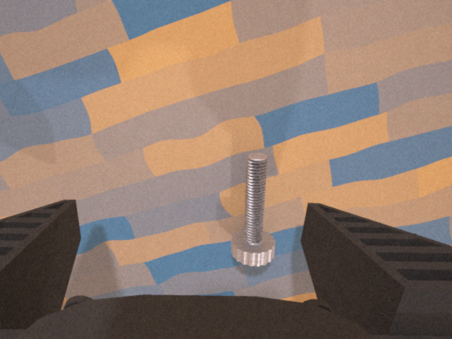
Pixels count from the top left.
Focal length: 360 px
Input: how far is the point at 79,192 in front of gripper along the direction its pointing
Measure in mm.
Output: 19 mm.
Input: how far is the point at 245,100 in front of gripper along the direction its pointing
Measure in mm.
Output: 17 mm.
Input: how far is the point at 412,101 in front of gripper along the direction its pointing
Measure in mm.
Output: 16 mm.
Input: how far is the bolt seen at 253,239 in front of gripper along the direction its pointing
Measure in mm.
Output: 7 mm.
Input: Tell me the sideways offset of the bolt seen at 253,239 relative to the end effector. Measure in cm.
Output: 2.0 cm to the right.
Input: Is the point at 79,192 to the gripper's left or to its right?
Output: Left.
